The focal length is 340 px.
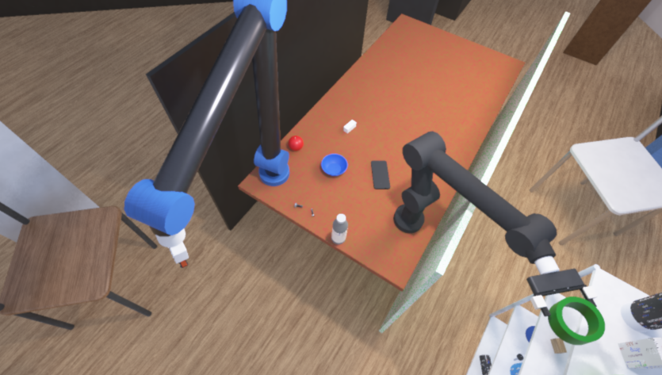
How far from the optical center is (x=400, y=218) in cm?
129.6

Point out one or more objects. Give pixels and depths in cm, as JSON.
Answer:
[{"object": "phone", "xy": [380, 174], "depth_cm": 142.9}, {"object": "bowl", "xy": [334, 164], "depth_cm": 145.3}, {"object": "bottle", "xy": [339, 229], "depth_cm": 116.4}]

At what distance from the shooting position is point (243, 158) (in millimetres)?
1775

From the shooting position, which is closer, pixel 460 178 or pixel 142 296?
pixel 460 178

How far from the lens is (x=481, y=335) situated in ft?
5.906

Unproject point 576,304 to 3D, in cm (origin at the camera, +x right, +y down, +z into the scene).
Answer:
(59.6, 28.3, 83.0)

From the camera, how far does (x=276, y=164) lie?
1280mm

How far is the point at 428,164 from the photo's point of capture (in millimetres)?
1006

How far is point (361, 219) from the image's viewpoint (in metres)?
1.328

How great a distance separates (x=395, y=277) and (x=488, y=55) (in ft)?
4.543

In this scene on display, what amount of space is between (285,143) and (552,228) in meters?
1.037

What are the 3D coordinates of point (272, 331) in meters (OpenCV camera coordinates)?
(-0.305, 0.749, 1.775)

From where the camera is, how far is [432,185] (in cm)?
113.9

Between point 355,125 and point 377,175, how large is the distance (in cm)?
28.5

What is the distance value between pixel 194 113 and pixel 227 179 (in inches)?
39.80

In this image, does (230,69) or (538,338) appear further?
(538,338)

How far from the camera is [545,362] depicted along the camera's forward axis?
123.9 cm
